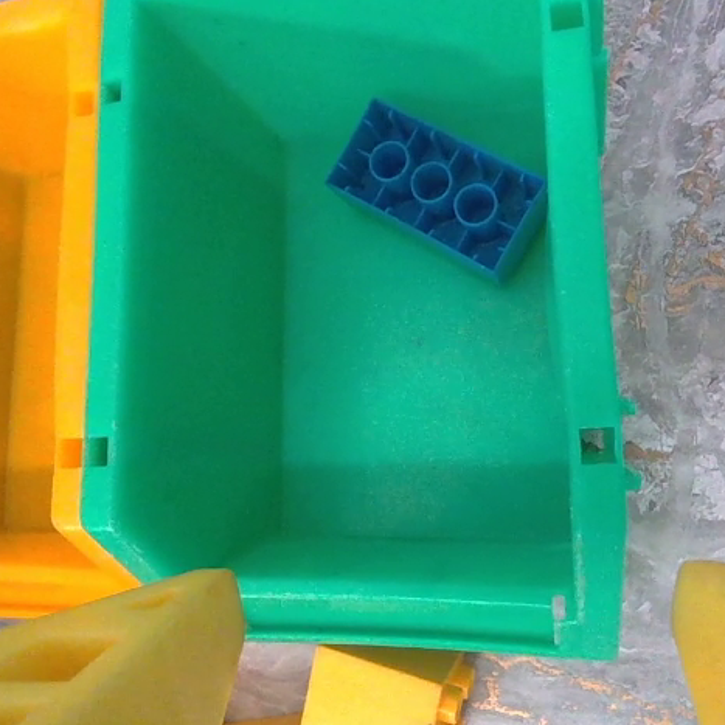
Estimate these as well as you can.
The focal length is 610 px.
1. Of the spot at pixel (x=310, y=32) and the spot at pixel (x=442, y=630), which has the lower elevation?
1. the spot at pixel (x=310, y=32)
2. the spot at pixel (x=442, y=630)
2
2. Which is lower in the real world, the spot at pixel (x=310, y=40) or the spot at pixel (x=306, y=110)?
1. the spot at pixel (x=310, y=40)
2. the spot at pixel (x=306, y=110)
2
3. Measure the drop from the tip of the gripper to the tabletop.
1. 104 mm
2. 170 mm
1
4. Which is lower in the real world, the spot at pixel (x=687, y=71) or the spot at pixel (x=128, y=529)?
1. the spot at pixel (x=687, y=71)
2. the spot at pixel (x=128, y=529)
1
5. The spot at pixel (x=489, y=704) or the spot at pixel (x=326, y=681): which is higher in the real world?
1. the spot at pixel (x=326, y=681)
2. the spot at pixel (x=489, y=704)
1
